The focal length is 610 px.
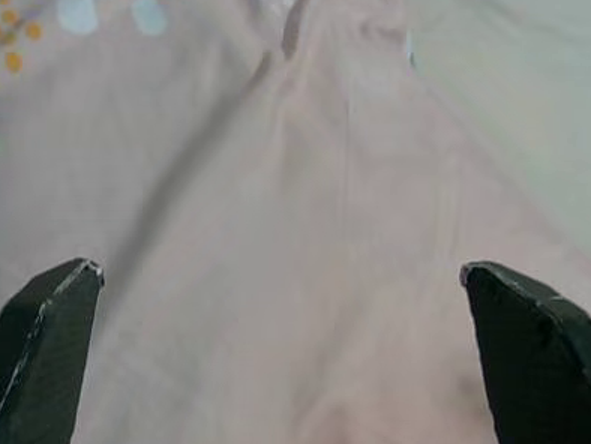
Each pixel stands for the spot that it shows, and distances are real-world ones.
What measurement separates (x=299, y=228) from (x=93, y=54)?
12.7 centimetres

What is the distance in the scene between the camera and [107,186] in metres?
0.26

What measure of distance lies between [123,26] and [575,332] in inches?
10.38

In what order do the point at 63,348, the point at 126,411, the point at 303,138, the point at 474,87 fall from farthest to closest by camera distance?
the point at 474,87 > the point at 303,138 > the point at 126,411 > the point at 63,348

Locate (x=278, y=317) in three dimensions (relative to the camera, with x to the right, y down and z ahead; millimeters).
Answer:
(-8, 41, 260)

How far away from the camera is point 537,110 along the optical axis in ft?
1.86

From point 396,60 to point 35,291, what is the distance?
12.05 inches

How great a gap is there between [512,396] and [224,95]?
0.23 metres

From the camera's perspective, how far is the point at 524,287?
99mm

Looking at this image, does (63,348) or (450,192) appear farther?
(450,192)

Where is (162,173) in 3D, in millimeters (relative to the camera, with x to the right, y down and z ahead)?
(-59, -22, 267)

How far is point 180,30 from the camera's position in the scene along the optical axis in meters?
0.30

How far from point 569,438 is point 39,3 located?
288 millimetres

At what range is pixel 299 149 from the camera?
0.30 m

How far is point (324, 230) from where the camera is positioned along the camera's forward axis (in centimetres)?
28.4

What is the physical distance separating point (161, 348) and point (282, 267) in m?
0.06

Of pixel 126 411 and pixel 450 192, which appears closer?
pixel 126 411

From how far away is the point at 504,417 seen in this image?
9.8cm

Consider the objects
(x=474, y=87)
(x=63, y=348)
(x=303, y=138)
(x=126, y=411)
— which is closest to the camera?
(x=63, y=348)

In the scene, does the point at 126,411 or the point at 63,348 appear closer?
the point at 63,348

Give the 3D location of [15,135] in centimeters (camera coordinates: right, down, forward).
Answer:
(-12.1, -3.7, 25.3)

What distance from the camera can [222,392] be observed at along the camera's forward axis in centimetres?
24.1

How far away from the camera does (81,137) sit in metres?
0.26
